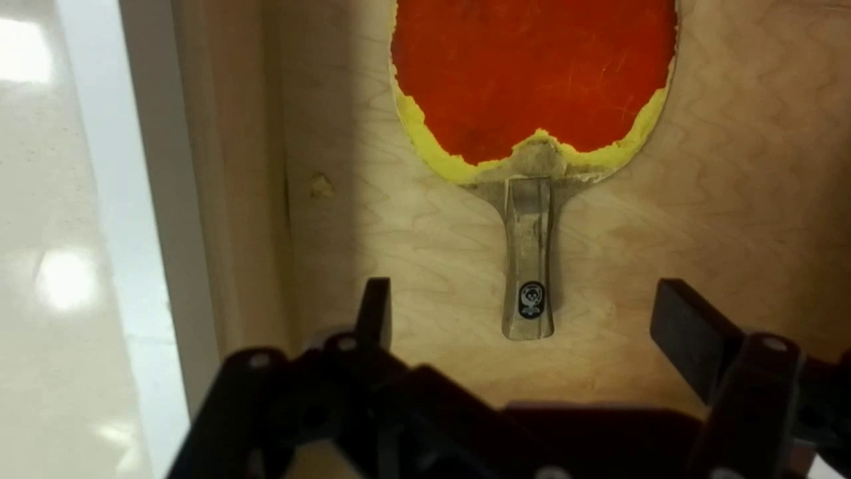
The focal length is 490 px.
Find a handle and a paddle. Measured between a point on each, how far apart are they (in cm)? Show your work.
Handle: at (528, 260), depth ≈ 28.7 cm
Paddle: at (530, 159), depth ≈ 26.8 cm
Gap in the image plane ≈ 5.6 cm
Depth gap = 28.7 − 26.8 = 1.9 cm
Straight-line distance = √(gap in the image plane² + depth gap²) = √(5.6² + 1.9²) = 5.9 cm
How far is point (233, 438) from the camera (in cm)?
8.5
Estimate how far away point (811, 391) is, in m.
0.111
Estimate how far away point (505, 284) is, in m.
0.312
